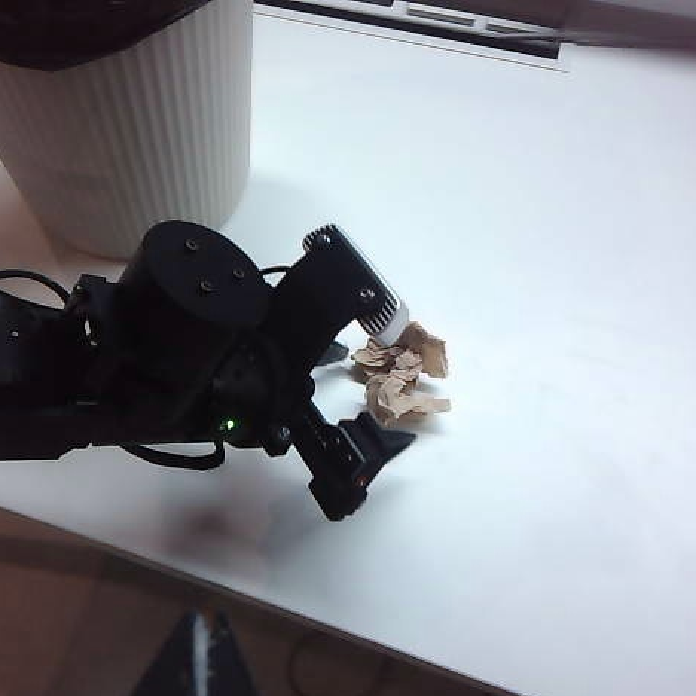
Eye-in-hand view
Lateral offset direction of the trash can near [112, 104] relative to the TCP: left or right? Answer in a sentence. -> I'd say left.
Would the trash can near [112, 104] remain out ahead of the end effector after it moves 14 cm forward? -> yes
